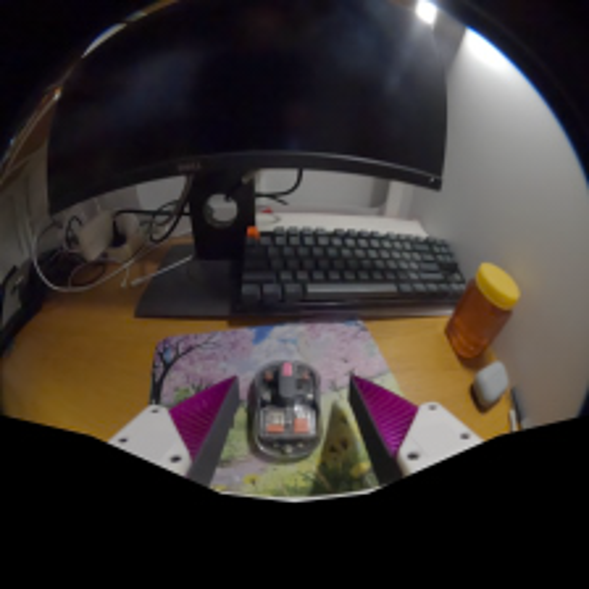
> what depth is the spot at pixel (343, 400) at
Use cm.
21
> I'm trying to tell which is farther from the camera, the spot at pixel (314, 177) or the spot at pixel (151, 329).
spot at pixel (314, 177)
> The spot at pixel (332, 324) is less than 51 cm from camera, true?
Yes.
> I need to know: is the spot at pixel (390, 119) nearer the camera than the spot at pixel (198, 353) is?
Yes.
> camera to the spot at pixel (264, 343) distance pls
Use cm.
26
> how far apart the spot at pixel (264, 343) and the spot at pixel (198, 353)
Use cm.
8
